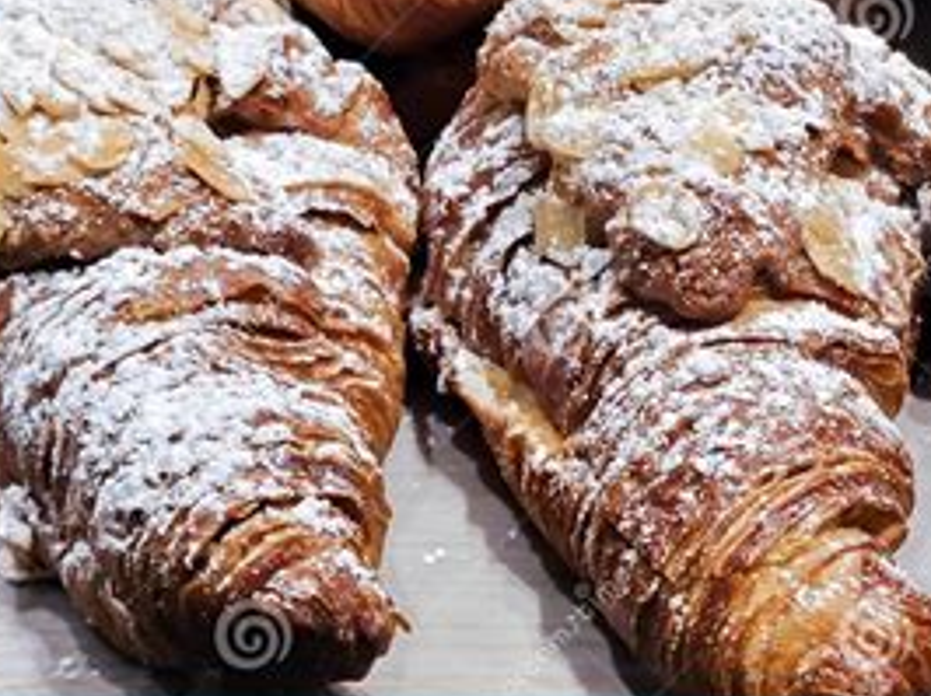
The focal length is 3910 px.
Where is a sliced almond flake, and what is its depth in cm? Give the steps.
Location: (838, 243)
Edges: (817, 201), (866, 295)
Span in pixels = sqrt((866 - 817)^2 + (295 - 201)^2) = 106 px
Real span: about 1.9 cm
Distance = focal length * real span / span in pixels = 3910 * 1.9 / 106 = 70.1 cm
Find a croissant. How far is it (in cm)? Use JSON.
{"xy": [701, 313], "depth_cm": 68.9}
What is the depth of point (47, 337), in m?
0.691
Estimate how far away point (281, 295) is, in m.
0.704
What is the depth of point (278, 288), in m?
0.704
